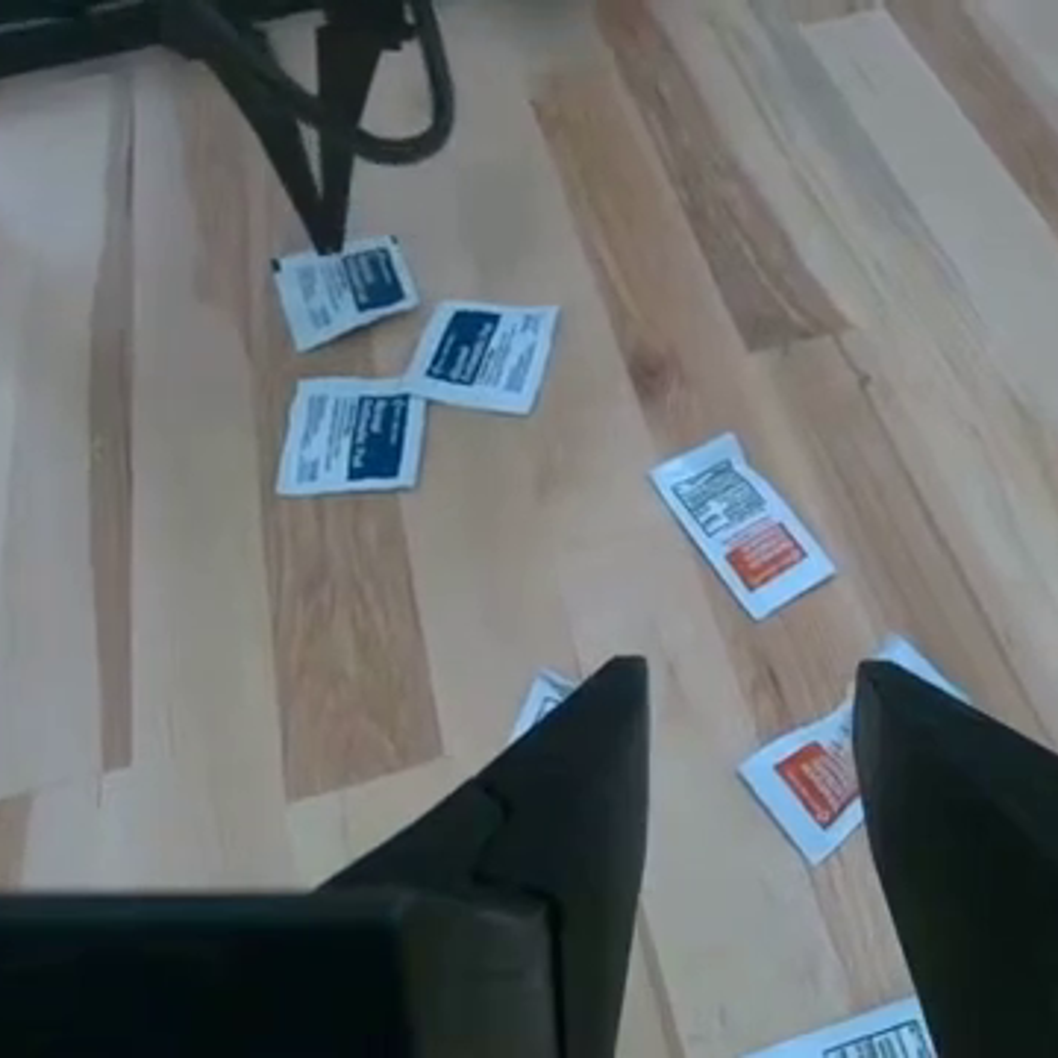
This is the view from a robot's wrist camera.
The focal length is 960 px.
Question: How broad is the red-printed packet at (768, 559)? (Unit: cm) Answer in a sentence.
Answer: In reality, the red-printed packet at (768, 559) is 3.0 centimetres wide.

